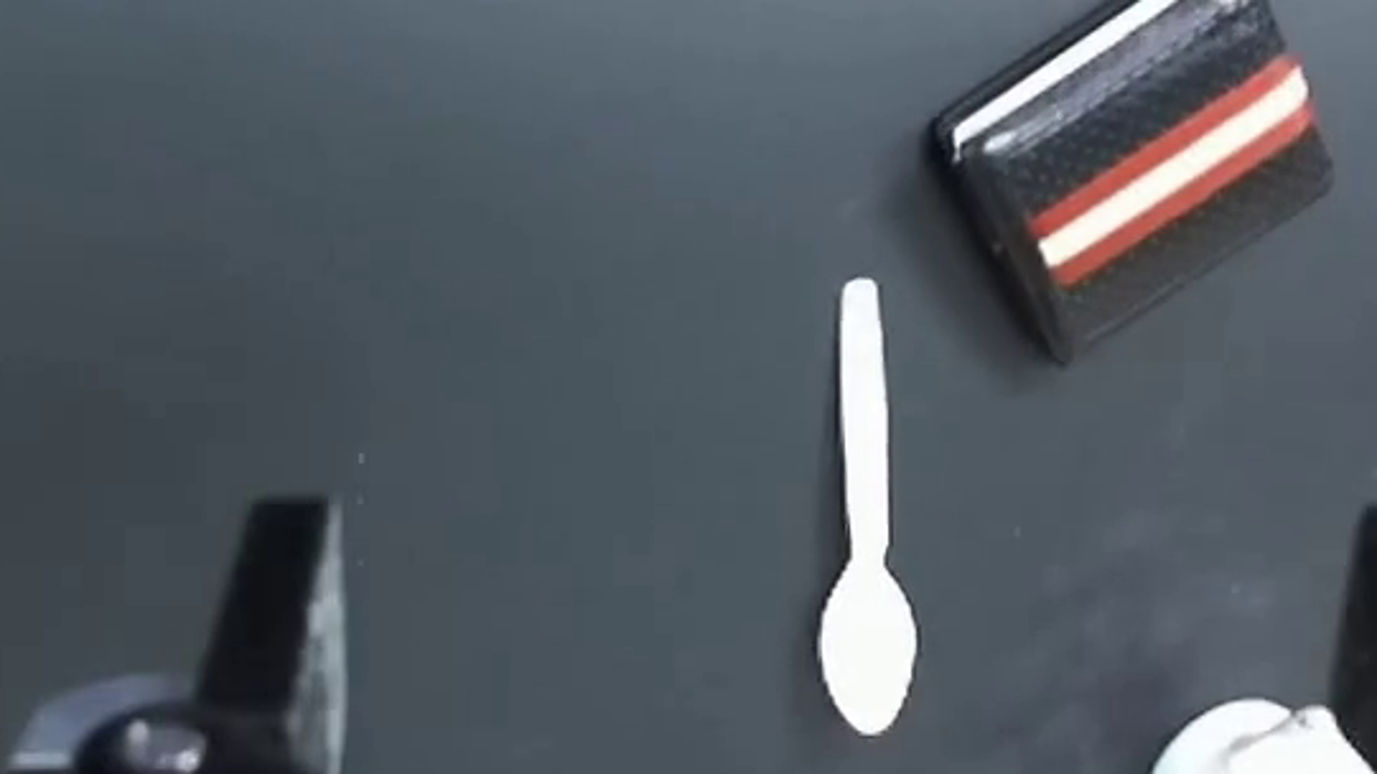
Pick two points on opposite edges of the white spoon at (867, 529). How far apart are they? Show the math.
Actual span ≈ 15.3 cm
Endpoints: (867, 281), (867, 734)
Apparent span = 734 − 281 = 453 px
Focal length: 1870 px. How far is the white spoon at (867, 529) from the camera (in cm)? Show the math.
Distance = focal length × actual span ÷ apparent span = 1870 × 15.3 ÷ 453 = 63.2 cm
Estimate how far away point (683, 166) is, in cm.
55.2
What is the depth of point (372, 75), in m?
0.52
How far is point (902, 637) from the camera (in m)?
0.61
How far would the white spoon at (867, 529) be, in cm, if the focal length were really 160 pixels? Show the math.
Distance = focal length × actual span ÷ apparent span = 160 × 15.3 ÷ 453 = 5.4 cm
